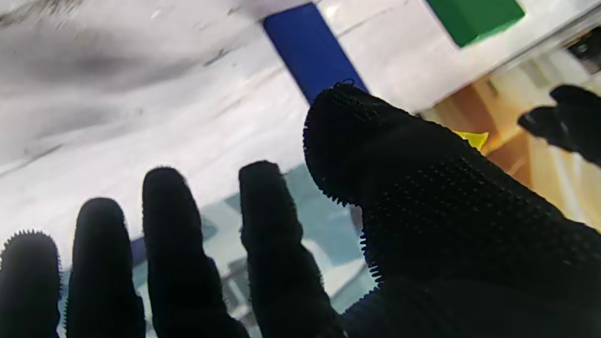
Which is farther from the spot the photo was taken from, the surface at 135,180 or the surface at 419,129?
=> The surface at 135,180
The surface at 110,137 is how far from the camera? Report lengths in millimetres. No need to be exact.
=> 155 mm
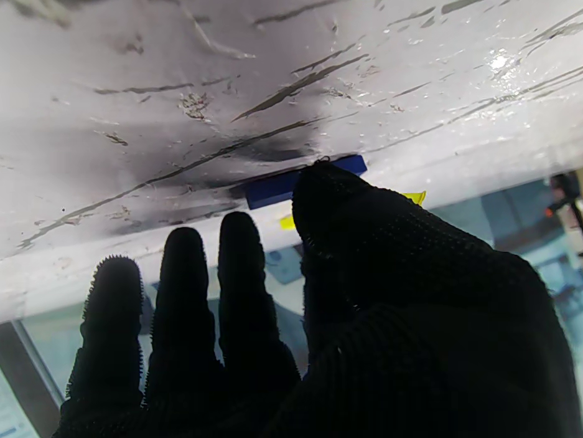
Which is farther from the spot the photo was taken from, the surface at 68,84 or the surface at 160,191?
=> The surface at 160,191
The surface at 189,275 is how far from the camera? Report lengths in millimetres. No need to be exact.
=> 106 mm
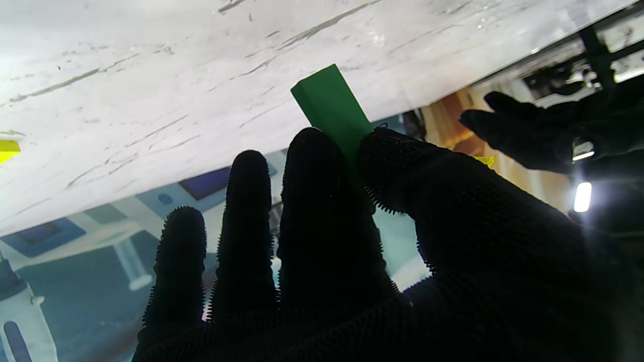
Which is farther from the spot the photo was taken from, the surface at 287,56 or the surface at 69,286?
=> The surface at 69,286
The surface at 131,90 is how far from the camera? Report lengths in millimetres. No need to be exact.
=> 143 mm
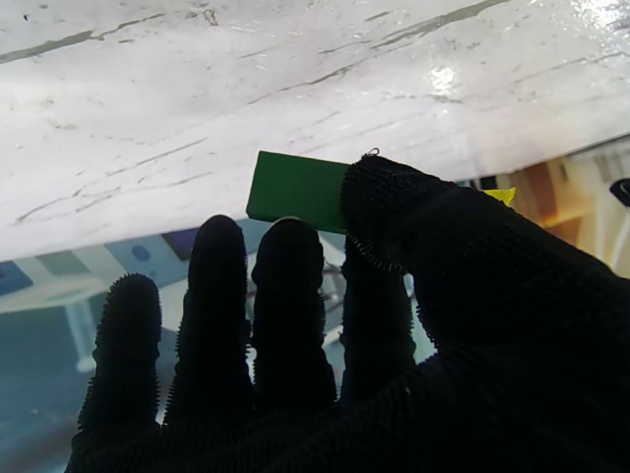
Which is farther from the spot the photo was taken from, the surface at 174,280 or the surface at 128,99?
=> The surface at 174,280
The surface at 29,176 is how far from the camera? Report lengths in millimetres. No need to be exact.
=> 152 mm
